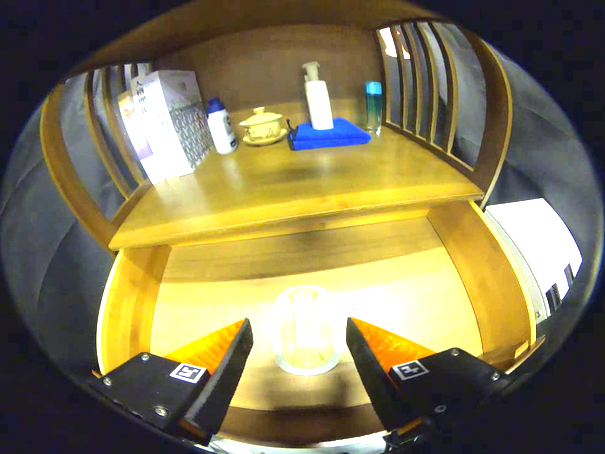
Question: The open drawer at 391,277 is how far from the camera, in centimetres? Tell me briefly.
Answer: Depth: 26.5 centimetres.

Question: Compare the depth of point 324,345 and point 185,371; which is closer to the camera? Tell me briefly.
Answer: I'd say point 185,371.

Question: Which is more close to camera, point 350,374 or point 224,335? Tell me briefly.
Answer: Point 224,335 sits closer.

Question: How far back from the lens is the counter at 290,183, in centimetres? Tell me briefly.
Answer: 25.2 centimetres, roughly.

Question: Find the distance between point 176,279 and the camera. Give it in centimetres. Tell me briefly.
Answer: The depth is 29.6 centimetres.

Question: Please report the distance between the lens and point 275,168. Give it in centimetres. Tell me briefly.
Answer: It's 29.0 centimetres away.

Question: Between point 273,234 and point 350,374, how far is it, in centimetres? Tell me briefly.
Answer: Roughly 26.7 centimetres in a straight line.

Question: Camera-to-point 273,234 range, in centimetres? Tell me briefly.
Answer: Close to 33.9 centimetres.

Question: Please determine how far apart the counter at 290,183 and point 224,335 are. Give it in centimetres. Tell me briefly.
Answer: Estimated: 20.6 centimetres.

